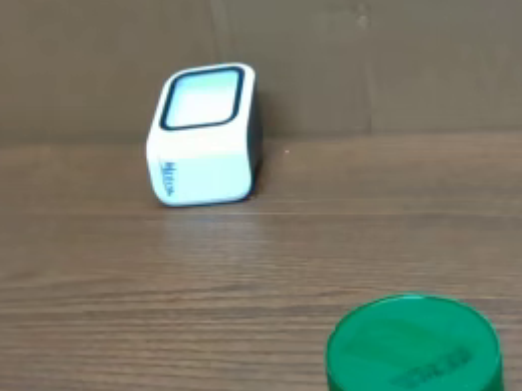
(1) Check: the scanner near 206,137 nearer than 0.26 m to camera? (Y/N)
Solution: N
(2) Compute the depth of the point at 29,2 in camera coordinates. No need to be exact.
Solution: 0.72 m
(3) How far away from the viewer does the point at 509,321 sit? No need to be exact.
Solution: 0.37 m
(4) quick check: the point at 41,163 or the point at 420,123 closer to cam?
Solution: the point at 420,123
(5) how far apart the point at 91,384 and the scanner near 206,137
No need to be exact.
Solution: 0.23 m
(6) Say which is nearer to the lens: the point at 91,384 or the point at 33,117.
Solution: the point at 91,384
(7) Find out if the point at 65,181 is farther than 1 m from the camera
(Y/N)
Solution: N
